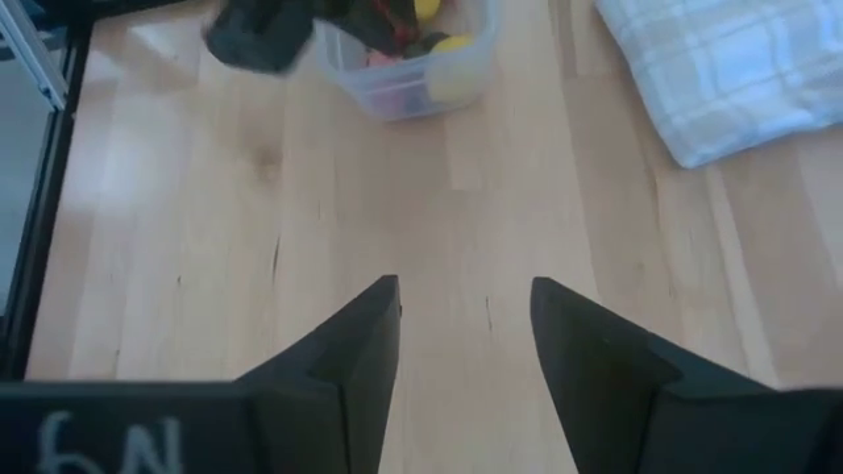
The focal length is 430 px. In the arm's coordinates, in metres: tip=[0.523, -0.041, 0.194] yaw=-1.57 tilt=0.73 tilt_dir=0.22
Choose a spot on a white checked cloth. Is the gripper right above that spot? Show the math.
White checked cloth: at (735, 59)
Spot straight below the gripper: (494, 359)
Gap right in the image ≈ 0.165 m
Gap up in the image ≈ 0.180 m
Image right, in the arm's axes = (cos(yaw), sin(yaw)) = (cos(-1.57), sin(-1.57)) = (0.001, -1.000)
Image up, in the arm's axes = (-sin(yaw), cos(yaw)) = (1.000, 0.001)
Move = gap right · image right + gap up · image up = 0.165 · (0.001, -1.000) + 0.180 · (1.000, 0.001) = (0.180, -0.165) m
Target = tip + move = (0.523, -0.041) + (0.180, -0.165) = (0.703, -0.206) m
Length of the move = √(0.180² + (-0.165)²) = 0.244 m
Lined up (within 0.02 m)? 0.244 ≥ 0.02, so no
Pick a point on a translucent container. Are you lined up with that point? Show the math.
Translucent container: at (416, 87)
Spot straight below the gripper: (494, 359)
Gap right in the image ≈ -0.041 m
Gap up in the image ≈ 0.178 m
Image right, in the arm's axes = (cos(yaw), sin(yaw)) = (cos(-1.57), sin(-1.57)) = (0.001, -1.000)
Image up, in the arm's axes = (-sin(yaw), cos(yaw)) = (1.000, 0.001)
Move = gap right · image right + gap up · image up = -0.041 · (0.001, -1.000) + 0.178 · (1.000, 0.001) = (0.178, 0.041) m
Target = tip + move = (0.523, -0.041) + (0.178, 0.041) = (0.701, 0.000) m
Length of the move = √(0.178² + 0.041²) = 0.183 m
Lined up (within 0.02 m)? 0.183 ≥ 0.02, so no
